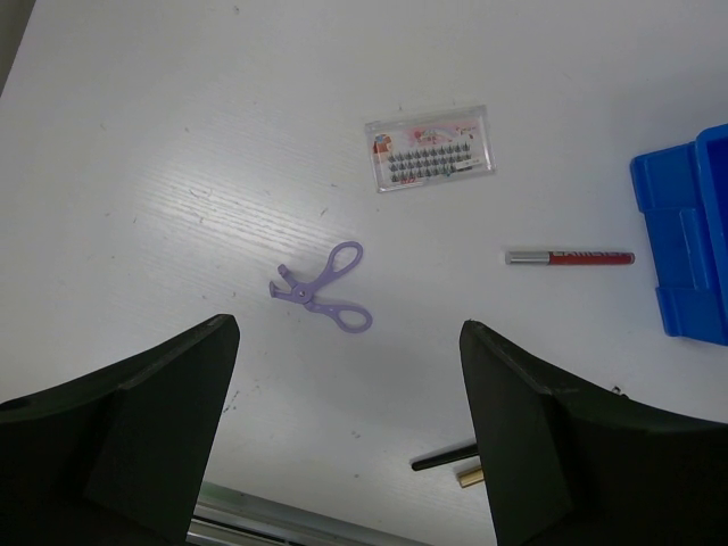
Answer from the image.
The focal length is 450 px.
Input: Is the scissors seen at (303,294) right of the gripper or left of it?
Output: Should be left.
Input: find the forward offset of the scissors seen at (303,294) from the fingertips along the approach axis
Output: The scissors seen at (303,294): 6.5 inches.
